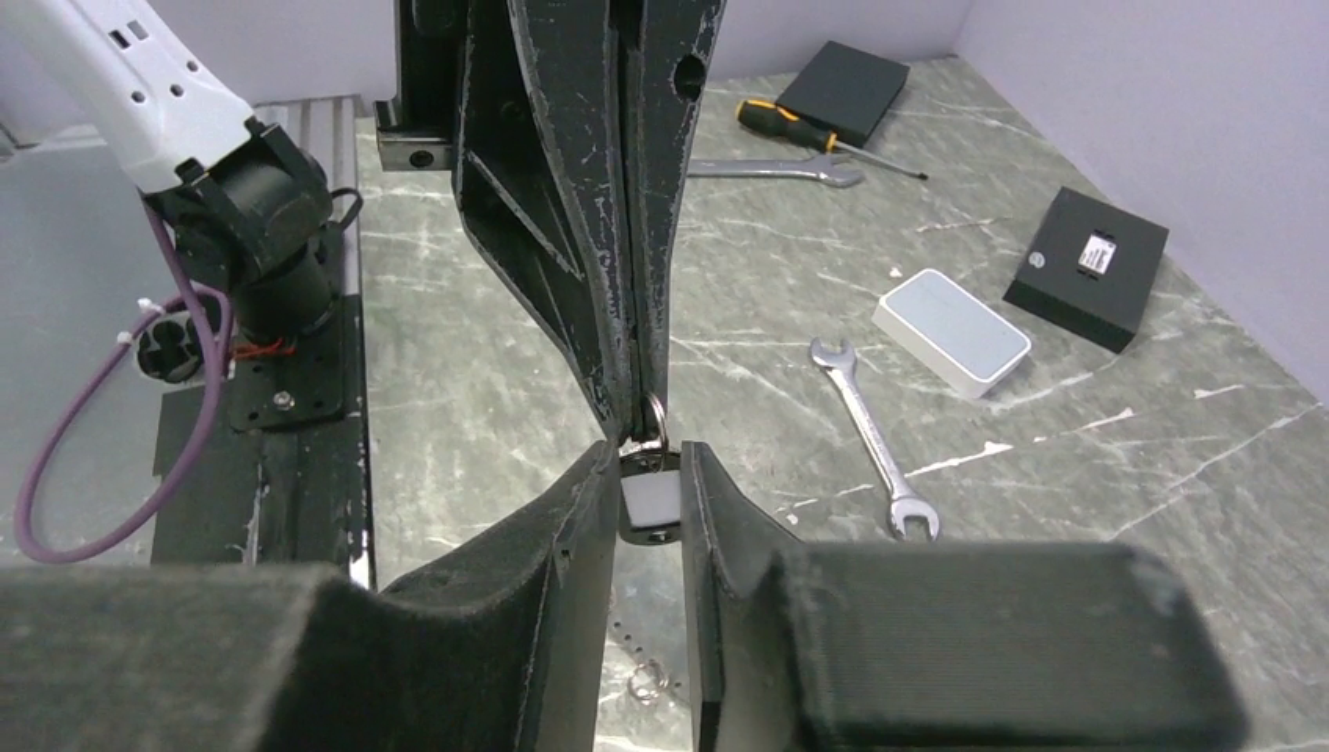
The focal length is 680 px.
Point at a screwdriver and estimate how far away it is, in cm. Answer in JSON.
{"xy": [764, 116], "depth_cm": 67.9}
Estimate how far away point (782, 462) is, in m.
0.464
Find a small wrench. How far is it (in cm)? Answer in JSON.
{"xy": [837, 364], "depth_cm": 51.5}
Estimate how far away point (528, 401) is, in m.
0.480
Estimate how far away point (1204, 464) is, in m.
0.488
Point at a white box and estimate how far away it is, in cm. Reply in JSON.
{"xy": [966, 343], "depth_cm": 51.4}
